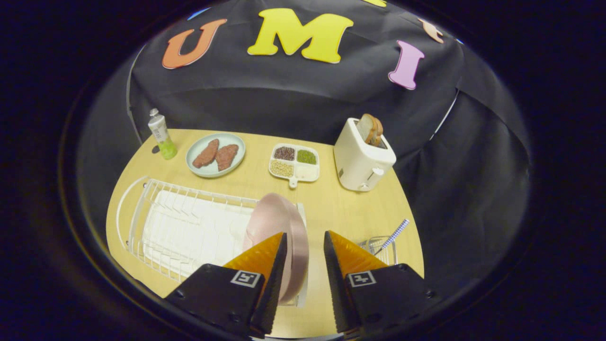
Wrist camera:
[INFO] pixel (434,163) vs pixel (264,86) nearer camera: pixel (264,86)
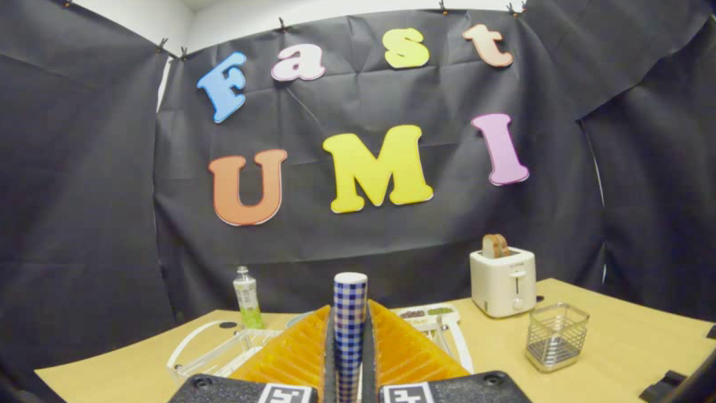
[INFO] pixel (346,114) vs the green bottle at (248,296) nearer camera: green bottle at (248,296)
